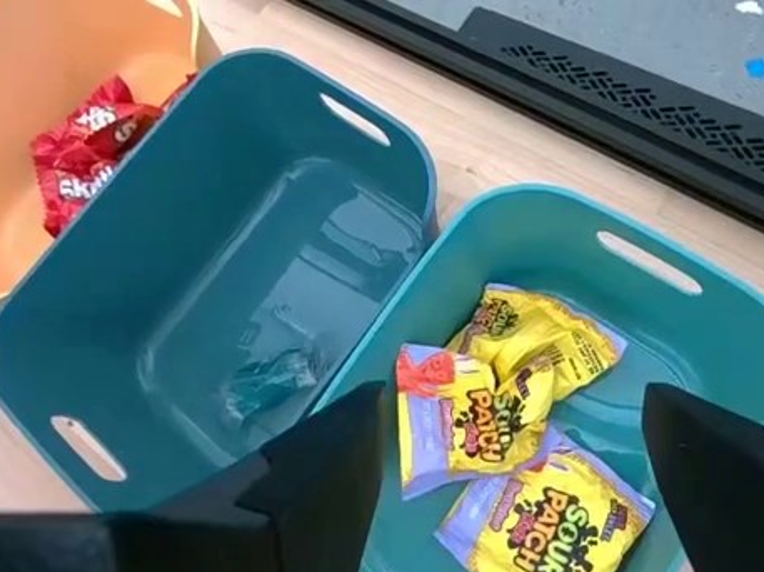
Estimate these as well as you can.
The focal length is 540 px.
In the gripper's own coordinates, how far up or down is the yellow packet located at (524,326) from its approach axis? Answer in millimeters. down 41 millimeters
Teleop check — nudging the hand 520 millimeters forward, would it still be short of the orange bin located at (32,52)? no
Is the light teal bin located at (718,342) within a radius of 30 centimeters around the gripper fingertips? yes
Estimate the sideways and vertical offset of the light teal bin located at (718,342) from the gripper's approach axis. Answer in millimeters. right 94 millimeters, down 37 millimeters
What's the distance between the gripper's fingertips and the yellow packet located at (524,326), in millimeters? 139 millimeters
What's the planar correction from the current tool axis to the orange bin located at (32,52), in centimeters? left 27.7 centimeters, up 8.5 centimeters
